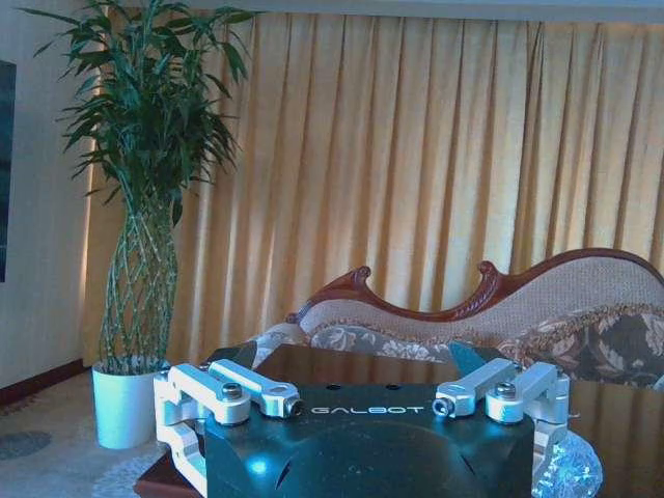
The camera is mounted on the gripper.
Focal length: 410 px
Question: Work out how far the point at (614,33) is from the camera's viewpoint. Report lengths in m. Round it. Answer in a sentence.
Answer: It's roughly 2.3m from the lens.

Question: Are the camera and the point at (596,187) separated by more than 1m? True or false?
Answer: true

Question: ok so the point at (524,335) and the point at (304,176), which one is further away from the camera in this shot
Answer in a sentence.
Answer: The point at (304,176), it's more distant.

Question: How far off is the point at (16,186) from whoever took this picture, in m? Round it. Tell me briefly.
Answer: Estimated at 2.1m.

